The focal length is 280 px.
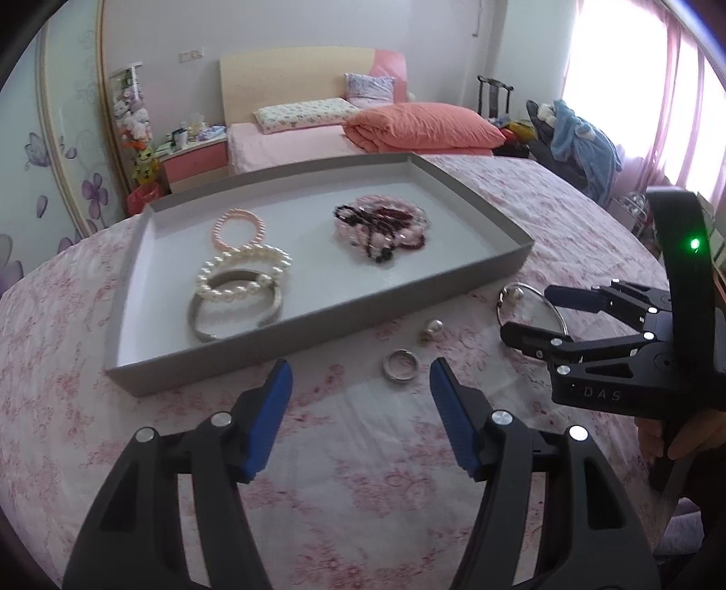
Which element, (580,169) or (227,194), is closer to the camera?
(227,194)

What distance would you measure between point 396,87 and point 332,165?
224.4cm

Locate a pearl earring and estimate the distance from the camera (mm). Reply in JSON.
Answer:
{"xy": [433, 327], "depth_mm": 172}

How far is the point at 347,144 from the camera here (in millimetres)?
1270

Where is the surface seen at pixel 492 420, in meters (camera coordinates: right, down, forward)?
(0.039, 0.037, 0.071)

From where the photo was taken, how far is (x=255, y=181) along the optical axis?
26.9 cm

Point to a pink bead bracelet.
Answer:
[237, 228]

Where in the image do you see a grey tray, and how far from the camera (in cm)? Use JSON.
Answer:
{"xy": [317, 327], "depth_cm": 15.0}

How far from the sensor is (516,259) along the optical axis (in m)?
0.204

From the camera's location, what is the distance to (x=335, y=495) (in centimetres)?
10.9

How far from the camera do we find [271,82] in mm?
1461

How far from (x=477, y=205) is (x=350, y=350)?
19.7cm

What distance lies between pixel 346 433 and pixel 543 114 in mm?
2273

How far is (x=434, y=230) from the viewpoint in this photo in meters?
0.256

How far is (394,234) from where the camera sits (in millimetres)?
227

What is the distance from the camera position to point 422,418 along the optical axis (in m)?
0.139

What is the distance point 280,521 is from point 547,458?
11.8 centimetres

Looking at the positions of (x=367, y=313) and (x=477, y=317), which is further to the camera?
(x=477, y=317)

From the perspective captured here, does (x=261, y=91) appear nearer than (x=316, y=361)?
No

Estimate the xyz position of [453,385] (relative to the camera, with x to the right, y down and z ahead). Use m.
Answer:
(0.032, 0.032, 0.092)

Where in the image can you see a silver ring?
(399,365)
